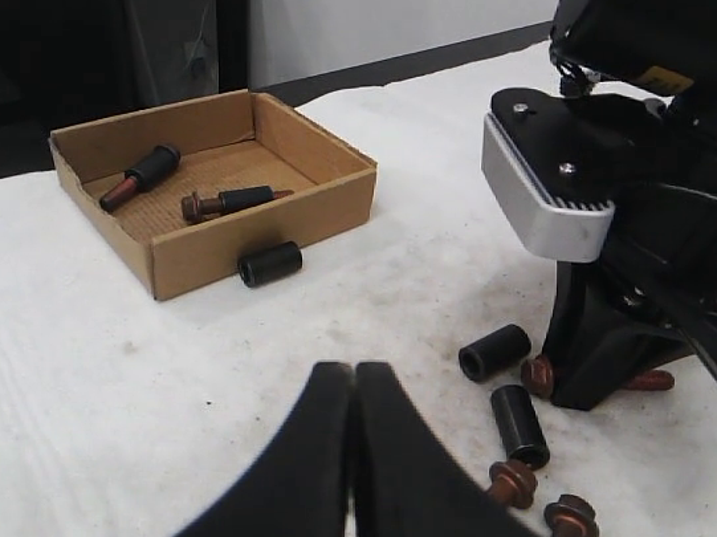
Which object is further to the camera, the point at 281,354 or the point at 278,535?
the point at 281,354

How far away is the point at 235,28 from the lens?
138.7cm

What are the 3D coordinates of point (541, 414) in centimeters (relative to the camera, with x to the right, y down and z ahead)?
(8.5, 6.7, 31.3)

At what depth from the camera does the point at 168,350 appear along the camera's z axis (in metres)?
0.33

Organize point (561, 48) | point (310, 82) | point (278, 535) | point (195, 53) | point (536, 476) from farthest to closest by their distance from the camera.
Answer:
1. point (195, 53)
2. point (310, 82)
3. point (536, 476)
4. point (561, 48)
5. point (278, 535)

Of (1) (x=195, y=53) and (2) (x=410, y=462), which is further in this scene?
(1) (x=195, y=53)

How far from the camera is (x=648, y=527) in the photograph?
0.27 m

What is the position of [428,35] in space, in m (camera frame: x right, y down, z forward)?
(0.110, -0.365, 1.009)

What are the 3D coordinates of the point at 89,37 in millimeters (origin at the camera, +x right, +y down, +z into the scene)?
(-370, -317, 878)

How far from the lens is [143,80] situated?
6.187 feet

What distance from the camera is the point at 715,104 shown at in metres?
0.22

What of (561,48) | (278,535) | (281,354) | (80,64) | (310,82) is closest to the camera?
(278,535)

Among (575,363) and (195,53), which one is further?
(195,53)

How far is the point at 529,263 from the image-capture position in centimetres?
41.0

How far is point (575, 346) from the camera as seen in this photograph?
30.0 centimetres

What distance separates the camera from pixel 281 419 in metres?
0.30

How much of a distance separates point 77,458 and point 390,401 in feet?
0.73

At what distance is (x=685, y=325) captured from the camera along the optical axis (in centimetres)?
23.5

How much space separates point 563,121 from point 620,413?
155 mm

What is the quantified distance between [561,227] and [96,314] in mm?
245

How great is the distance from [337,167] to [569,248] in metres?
0.24

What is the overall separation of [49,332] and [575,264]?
25.7 cm

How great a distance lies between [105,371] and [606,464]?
0.757 feet
